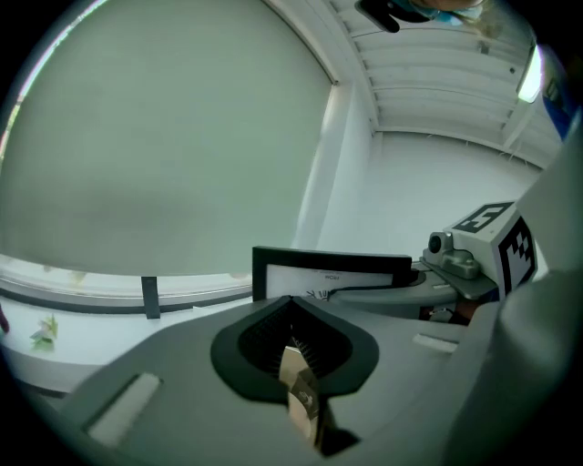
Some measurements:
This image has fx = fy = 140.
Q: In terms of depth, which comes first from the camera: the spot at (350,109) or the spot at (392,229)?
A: the spot at (350,109)
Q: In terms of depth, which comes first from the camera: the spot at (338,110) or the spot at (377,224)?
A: the spot at (338,110)
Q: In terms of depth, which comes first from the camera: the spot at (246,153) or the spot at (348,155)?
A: the spot at (246,153)
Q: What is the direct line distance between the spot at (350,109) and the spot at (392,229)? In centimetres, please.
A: 153.7 centimetres
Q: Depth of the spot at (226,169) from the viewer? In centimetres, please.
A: 62.2 centimetres
